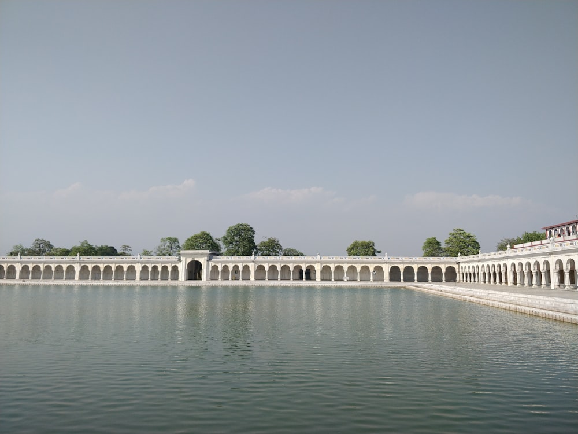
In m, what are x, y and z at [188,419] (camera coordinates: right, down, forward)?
(-1.86, 3.75, 7.86)

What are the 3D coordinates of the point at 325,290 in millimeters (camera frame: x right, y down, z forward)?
(3991, 8142, 46906)

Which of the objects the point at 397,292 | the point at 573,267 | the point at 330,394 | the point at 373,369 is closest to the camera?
the point at 330,394

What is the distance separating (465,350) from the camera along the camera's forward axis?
1352cm

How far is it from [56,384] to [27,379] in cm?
100

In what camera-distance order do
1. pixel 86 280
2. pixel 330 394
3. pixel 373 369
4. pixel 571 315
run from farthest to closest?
pixel 86 280, pixel 571 315, pixel 373 369, pixel 330 394

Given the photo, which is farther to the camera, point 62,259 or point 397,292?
point 62,259

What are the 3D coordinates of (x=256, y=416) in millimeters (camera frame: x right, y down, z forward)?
(-607, 3770, 8039)

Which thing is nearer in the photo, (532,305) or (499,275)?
(532,305)

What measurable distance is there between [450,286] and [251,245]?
44.1 m

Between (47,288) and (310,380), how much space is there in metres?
48.0

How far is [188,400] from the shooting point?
8930 millimetres

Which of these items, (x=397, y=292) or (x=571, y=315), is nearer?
(x=571, y=315)

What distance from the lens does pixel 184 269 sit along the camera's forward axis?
65125 millimetres

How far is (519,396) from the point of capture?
9.18 m

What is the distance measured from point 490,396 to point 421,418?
226cm

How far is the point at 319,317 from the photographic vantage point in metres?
21.6

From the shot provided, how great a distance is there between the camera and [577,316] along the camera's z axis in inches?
765

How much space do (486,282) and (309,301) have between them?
3074 centimetres

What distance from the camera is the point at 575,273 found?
129 feet

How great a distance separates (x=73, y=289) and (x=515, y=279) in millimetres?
49616

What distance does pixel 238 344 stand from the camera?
14648 millimetres

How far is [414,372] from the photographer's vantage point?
11.0m
